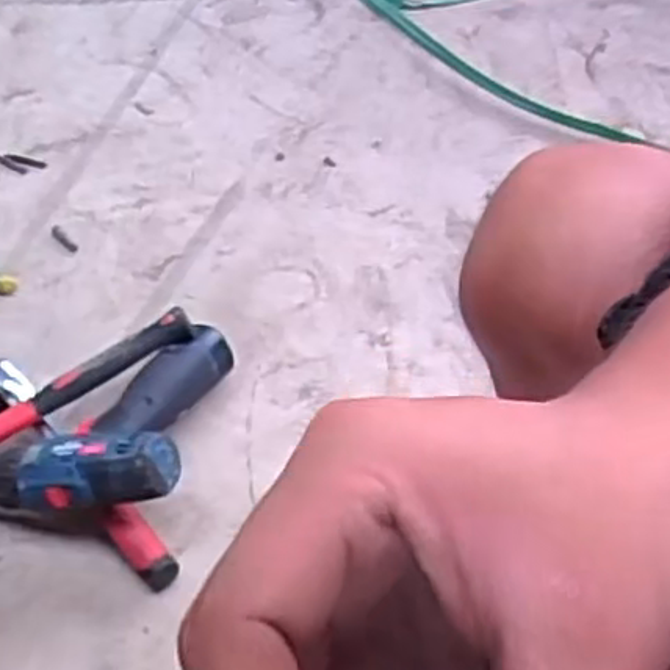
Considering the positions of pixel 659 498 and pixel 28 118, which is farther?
pixel 28 118

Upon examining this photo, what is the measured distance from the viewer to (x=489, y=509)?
17.3 centimetres

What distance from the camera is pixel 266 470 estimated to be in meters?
0.797

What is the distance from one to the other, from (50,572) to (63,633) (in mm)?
44

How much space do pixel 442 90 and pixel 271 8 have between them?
276mm

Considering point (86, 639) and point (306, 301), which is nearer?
point (86, 639)

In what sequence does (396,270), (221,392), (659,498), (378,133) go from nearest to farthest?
(659,498) → (221,392) → (396,270) → (378,133)

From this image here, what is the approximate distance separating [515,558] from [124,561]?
2.009 ft

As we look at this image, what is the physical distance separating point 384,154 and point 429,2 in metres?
0.328

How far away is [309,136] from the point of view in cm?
105.8

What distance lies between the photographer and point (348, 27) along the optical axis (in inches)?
47.35

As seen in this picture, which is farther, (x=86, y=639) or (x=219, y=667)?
(x=86, y=639)

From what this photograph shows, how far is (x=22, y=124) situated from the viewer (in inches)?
42.28

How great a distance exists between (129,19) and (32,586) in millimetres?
742

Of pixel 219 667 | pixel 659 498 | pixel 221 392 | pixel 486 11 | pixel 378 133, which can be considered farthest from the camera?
pixel 486 11

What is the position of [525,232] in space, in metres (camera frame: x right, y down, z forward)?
(0.069, -0.038, 0.348)

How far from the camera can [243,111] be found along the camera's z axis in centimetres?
109.5

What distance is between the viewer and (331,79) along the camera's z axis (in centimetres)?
113.0

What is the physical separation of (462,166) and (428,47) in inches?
9.27

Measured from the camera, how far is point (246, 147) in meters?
1.047

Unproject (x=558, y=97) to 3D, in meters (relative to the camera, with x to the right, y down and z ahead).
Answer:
(0.257, -0.274, 1.091)

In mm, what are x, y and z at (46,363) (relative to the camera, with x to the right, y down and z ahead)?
(-250, 23, 861)

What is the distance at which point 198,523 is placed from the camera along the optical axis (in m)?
0.768
